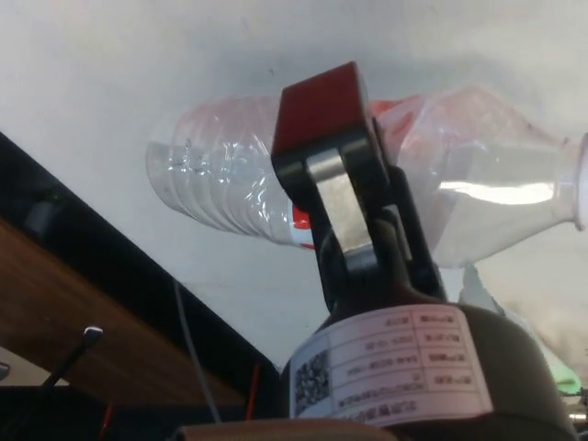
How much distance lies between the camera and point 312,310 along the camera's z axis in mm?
756

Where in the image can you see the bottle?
[220,182]

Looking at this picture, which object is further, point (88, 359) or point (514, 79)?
point (88, 359)

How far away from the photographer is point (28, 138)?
1.745 feet

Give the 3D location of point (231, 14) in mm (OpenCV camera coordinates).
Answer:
(-44, -151, 393)

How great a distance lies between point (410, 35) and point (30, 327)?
90.6 centimetres

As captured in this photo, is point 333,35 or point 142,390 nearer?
point 333,35

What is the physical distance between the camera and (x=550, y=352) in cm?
70.1

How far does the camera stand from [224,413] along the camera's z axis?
1.272 meters

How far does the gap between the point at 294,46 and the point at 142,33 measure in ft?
0.370

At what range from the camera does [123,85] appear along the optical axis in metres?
0.461

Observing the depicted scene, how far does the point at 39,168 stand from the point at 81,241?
24.1 centimetres

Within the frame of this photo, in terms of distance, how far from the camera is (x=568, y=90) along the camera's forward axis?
1.345ft

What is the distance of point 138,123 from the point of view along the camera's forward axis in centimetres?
49.7

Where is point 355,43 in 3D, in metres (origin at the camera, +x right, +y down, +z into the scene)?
(0.042, -0.133, 0.399)

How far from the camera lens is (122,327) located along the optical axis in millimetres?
971

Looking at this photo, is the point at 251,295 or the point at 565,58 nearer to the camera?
the point at 565,58

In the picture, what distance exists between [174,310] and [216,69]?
24.45 inches
